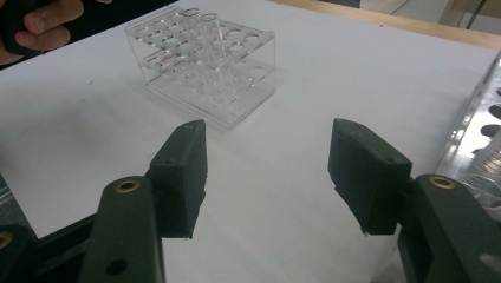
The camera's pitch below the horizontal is 47 degrees.
